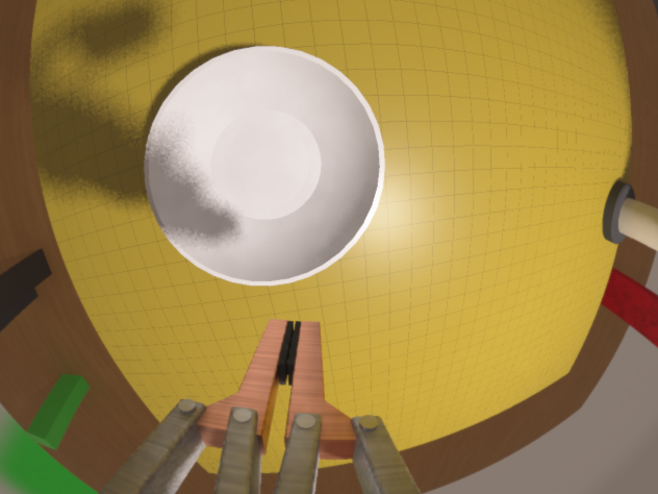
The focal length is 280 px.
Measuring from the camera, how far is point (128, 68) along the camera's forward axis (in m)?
0.132

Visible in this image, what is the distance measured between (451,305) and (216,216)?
0.218 meters

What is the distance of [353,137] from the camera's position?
15.5 cm

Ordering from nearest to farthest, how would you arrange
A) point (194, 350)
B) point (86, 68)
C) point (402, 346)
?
1. point (86, 68)
2. point (194, 350)
3. point (402, 346)

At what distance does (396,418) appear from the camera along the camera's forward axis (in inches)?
11.95

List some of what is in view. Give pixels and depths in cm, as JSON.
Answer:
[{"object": "bowl", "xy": [264, 166], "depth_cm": 17.2}]

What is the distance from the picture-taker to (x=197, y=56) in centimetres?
14.0

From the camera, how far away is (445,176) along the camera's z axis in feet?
0.642

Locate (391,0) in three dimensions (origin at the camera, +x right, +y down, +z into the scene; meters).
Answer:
(0.045, -0.177, 0.140)

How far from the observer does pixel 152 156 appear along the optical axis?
12.8 centimetres

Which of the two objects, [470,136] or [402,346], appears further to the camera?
[402,346]

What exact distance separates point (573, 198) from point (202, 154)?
0.361 meters

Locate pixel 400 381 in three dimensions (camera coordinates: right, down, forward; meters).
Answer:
(0.078, 0.148, 0.274)

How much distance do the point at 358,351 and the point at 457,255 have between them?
12.5cm

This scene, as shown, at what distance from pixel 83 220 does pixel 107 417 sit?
2395 millimetres

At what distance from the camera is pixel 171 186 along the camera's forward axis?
147 millimetres

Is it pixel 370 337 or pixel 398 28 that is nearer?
pixel 398 28

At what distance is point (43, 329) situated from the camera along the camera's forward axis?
1057 mm
